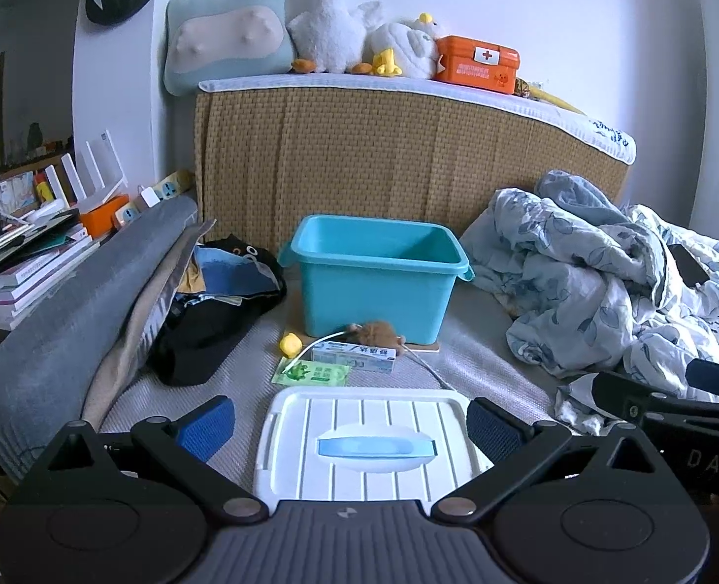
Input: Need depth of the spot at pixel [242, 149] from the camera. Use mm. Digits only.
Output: 717
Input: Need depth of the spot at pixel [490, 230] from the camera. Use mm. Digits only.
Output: 694
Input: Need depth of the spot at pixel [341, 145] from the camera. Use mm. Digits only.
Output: 736
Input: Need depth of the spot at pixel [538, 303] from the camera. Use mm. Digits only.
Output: 624
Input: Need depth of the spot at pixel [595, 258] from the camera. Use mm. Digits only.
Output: 496
